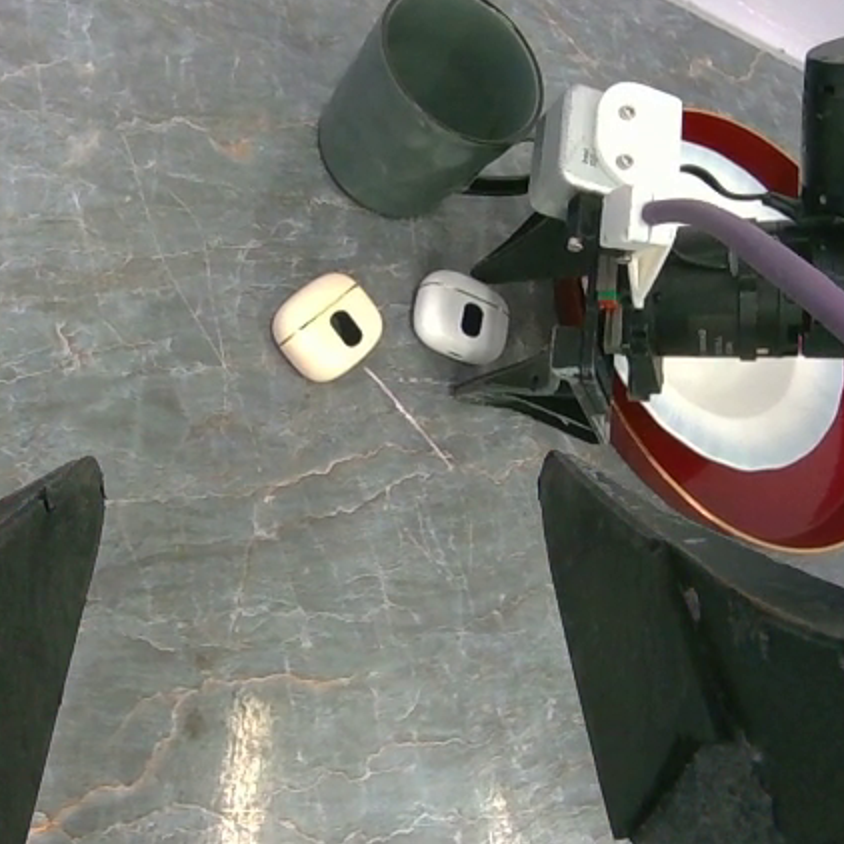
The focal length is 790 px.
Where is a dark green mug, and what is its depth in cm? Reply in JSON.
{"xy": [441, 93], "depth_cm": 43.5}
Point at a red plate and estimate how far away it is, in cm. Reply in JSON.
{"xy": [819, 503], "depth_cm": 50.9}
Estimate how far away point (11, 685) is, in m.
0.105
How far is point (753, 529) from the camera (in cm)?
47.4
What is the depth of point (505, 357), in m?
0.442
